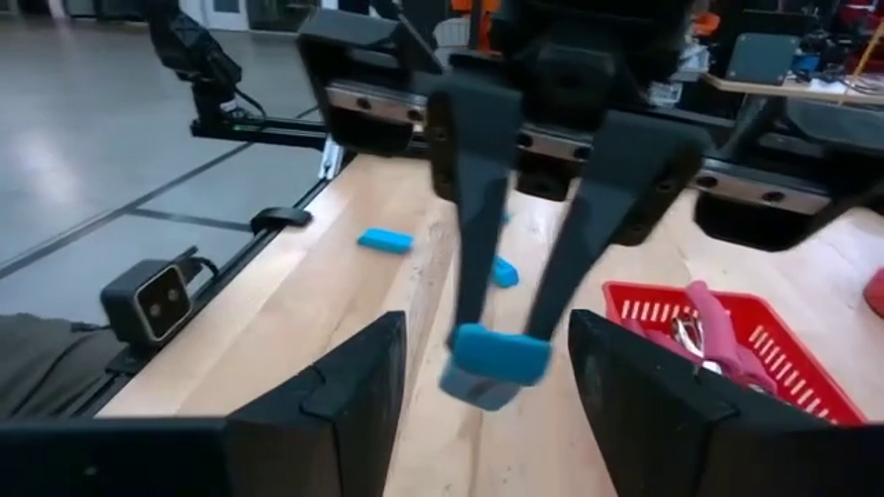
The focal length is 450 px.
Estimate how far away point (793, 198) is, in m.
0.13
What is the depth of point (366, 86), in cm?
15.8
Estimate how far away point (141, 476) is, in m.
0.04
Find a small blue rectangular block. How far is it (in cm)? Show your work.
Location: (484, 392)
Opposite edges: (442, 374), (509, 400)
Size in pixels = √((509 - 442)² + (400 - 374)²) = 72 px
Real size ≈ 1.8 cm
Distance = focal length · real size / size in pixels = 450 · 1.8 / 72 = 11.2 cm
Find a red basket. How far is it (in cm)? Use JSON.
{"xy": [652, 304], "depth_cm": 31.4}
